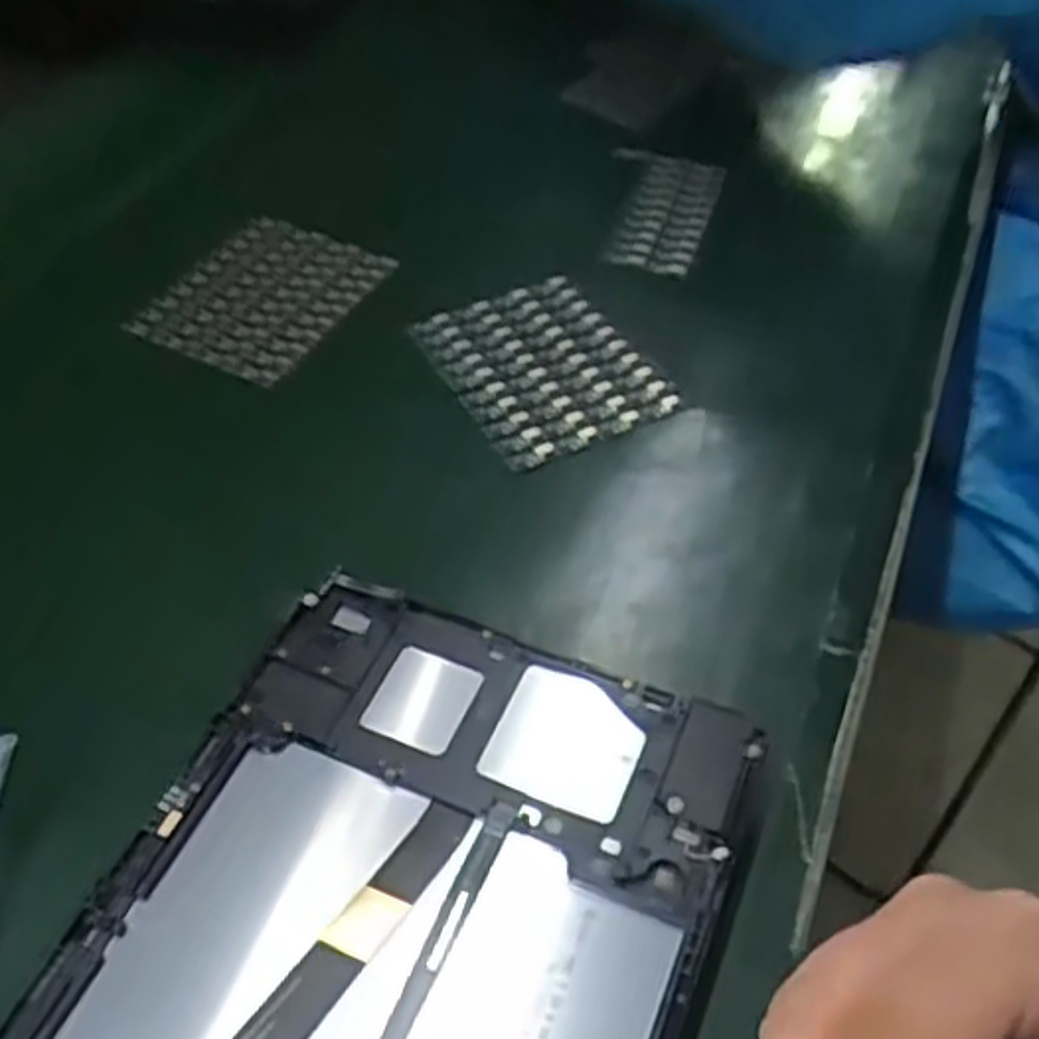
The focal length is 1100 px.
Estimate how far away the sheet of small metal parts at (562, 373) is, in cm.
46.4
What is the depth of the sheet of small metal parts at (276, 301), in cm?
48.7
